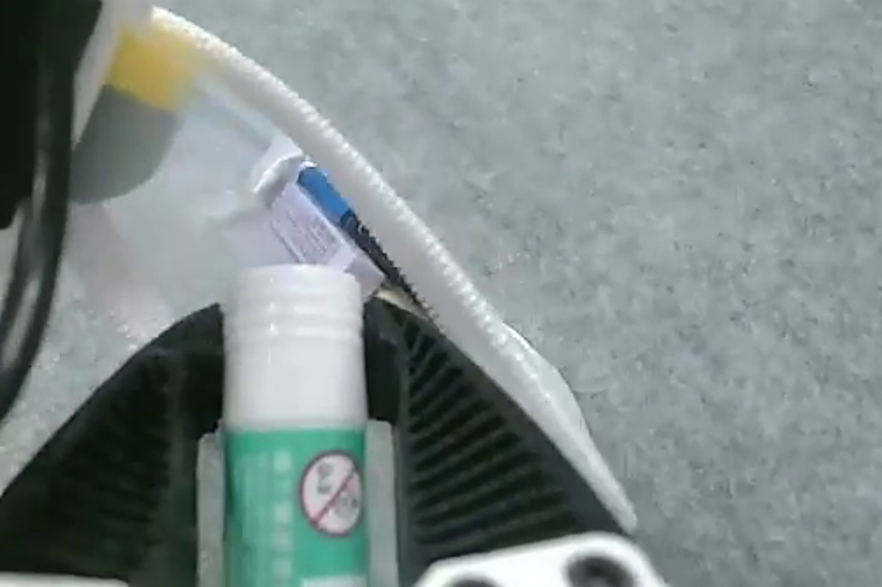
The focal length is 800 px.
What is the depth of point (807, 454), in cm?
29.5
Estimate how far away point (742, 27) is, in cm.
40.3
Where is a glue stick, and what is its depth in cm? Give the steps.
Location: (292, 470)
Edges: (224, 455), (366, 455)
Span in the image = 366 - 224 = 142 px
True span ≈ 2.1 cm
Distance = focal length · true span / span in the image = 800 · 2.1 / 142 = 11.8 cm
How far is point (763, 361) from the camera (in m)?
0.31
